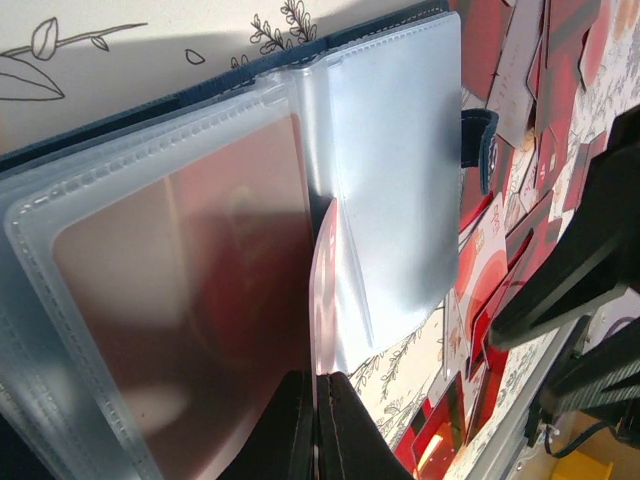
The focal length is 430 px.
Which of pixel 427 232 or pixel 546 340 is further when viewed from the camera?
pixel 546 340

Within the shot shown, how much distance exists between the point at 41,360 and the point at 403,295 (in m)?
0.110

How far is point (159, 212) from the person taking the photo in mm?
76

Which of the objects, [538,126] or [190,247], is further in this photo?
[538,126]

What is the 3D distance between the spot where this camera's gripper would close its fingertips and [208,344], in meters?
0.027

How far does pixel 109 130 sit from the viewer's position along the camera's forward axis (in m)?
0.073

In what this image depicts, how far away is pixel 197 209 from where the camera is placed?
83 mm

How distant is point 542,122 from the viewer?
0.239m

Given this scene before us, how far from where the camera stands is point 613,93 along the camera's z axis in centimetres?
36.5

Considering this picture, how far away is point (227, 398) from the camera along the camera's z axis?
0.344 ft

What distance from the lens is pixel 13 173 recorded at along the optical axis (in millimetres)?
61

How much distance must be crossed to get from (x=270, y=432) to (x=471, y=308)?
189 millimetres

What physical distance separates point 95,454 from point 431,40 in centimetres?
12.8

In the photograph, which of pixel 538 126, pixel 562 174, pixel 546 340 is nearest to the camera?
pixel 538 126

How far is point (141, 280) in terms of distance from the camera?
0.077 metres

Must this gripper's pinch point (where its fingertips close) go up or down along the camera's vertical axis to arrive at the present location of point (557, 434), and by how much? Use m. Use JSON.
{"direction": "down", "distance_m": 0.212}

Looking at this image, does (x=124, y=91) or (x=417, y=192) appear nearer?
(x=124, y=91)

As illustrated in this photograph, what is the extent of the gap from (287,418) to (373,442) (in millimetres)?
15

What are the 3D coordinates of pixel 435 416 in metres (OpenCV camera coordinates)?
(0.064, 0.097, 0.239)

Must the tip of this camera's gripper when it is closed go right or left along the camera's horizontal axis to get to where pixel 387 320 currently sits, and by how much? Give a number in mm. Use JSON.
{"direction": "right", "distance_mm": 24}

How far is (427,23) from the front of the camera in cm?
11.8

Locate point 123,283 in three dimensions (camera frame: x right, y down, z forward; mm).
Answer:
(-34, 8, 74)

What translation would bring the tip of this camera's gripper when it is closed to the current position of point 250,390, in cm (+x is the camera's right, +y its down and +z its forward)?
(-1.7, 0.5, 1.6)

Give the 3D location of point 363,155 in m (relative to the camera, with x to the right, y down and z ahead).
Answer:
(0.012, -0.022, 0.116)

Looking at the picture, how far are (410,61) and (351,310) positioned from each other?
0.073 meters

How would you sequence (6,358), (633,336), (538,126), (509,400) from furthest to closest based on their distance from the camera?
(509,400)
(538,126)
(633,336)
(6,358)

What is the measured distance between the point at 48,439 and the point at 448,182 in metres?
0.130
